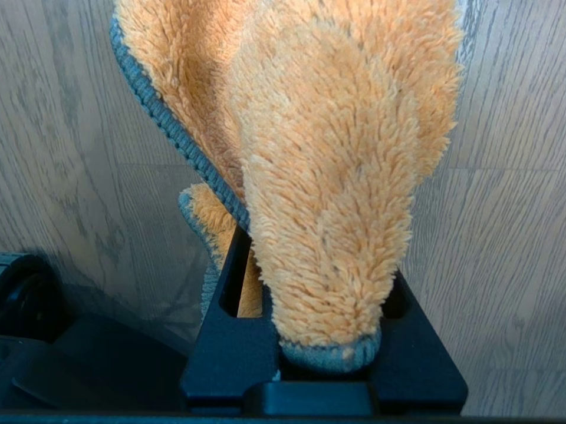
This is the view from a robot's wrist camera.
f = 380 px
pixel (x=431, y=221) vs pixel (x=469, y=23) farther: pixel (x=431, y=221)
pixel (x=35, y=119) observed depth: 40.6 cm
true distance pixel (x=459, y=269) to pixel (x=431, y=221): 8.5 cm
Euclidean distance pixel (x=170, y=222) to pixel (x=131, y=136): 11.1 cm
